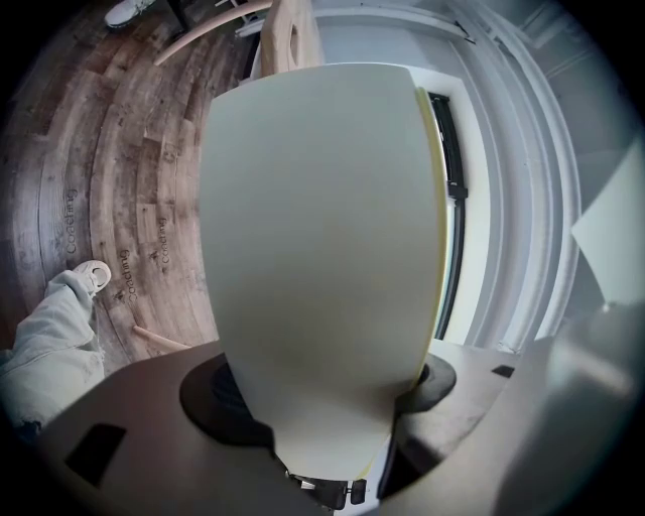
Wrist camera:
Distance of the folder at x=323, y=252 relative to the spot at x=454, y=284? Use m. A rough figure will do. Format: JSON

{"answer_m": 1.52}

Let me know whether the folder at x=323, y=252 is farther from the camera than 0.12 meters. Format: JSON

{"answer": false}

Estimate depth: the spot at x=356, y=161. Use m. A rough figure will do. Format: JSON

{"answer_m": 0.05}

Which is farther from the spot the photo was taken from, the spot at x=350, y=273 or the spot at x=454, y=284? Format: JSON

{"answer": "spot at x=454, y=284"}

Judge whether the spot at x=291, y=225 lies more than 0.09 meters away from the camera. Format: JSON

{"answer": false}

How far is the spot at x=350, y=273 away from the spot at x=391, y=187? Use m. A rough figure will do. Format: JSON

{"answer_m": 0.03}

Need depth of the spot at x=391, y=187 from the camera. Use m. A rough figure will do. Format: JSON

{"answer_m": 0.05}

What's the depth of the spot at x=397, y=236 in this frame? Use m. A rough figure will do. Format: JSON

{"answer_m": 0.05}

